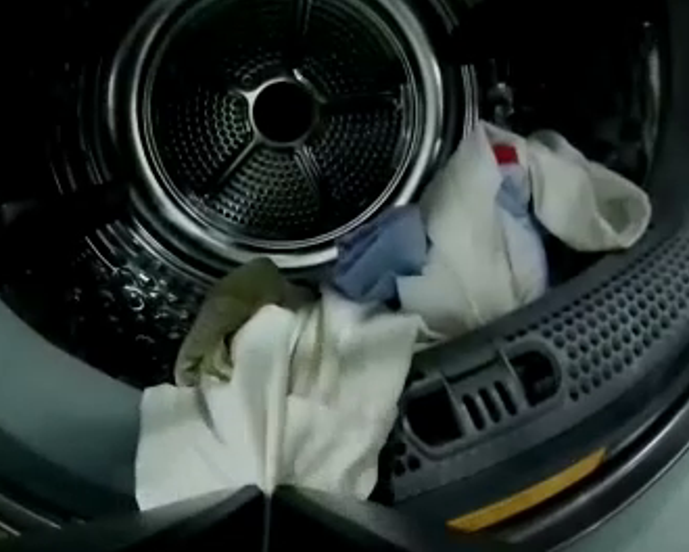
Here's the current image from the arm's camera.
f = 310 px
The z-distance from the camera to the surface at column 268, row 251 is 47.5 cm.
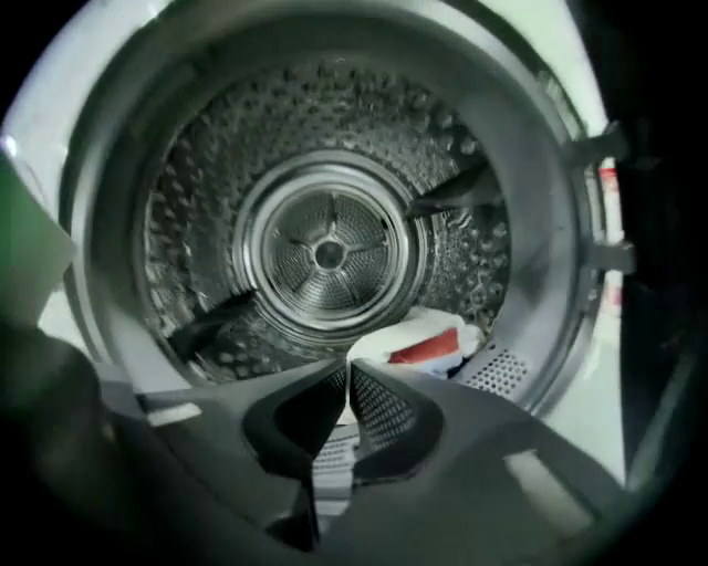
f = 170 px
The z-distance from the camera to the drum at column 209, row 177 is 31.4 cm.
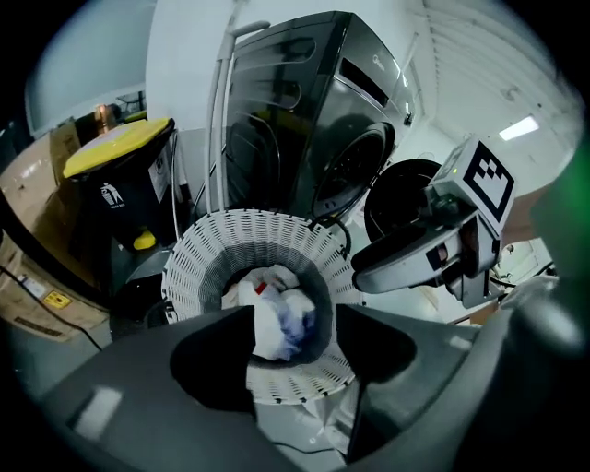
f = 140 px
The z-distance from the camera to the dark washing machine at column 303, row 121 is 20.4 cm.
